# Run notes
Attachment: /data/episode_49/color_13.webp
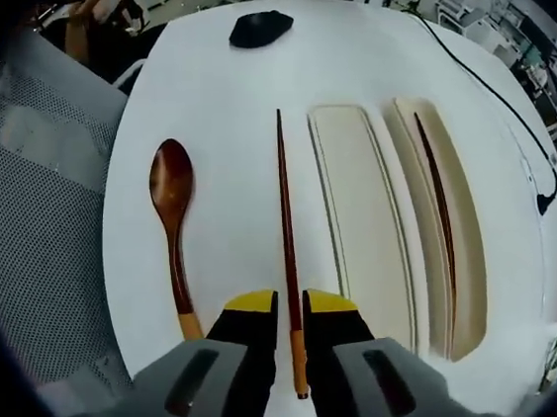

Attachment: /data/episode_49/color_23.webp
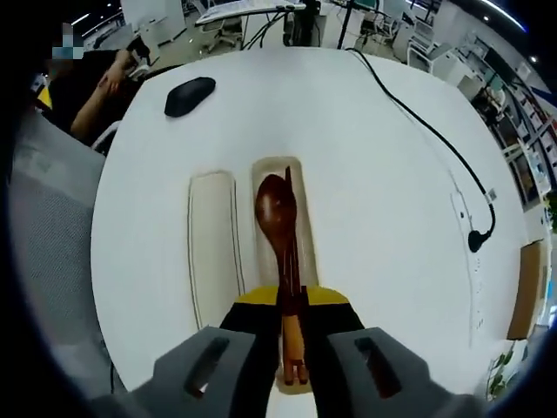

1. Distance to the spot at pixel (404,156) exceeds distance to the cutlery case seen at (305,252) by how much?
2.5 inches, approximately.
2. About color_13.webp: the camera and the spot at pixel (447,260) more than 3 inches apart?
Yes.
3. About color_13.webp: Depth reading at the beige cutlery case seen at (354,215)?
I'd estimate 5.6 inches.
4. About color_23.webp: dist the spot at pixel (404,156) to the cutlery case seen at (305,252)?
Straight line: 8.0 inches.
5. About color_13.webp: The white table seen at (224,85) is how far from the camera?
Estimated at 7.2 inches.
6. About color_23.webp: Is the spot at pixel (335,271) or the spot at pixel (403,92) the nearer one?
The spot at pixel (335,271) sits closer.
